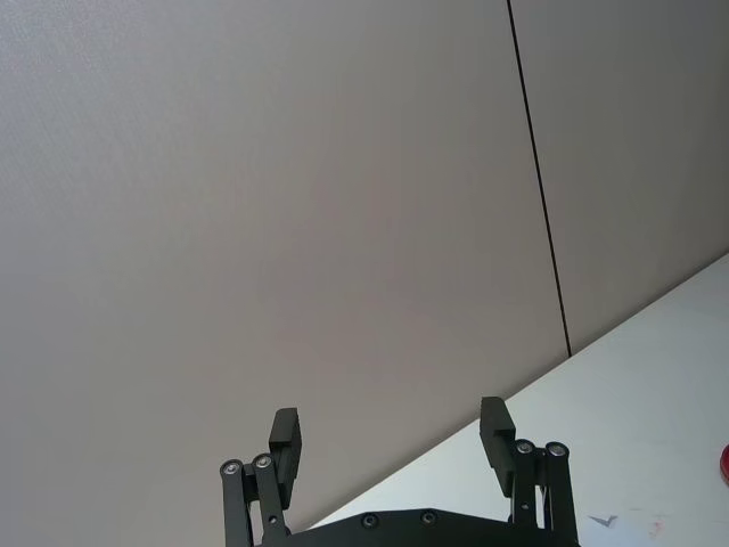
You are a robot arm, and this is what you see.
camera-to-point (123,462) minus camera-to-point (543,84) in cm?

-13

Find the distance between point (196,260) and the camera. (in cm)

32

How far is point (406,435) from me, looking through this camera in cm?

42

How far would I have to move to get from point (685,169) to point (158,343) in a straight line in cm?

63

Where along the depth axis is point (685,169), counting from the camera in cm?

56

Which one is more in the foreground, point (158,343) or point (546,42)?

point (158,343)

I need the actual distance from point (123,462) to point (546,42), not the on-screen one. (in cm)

52

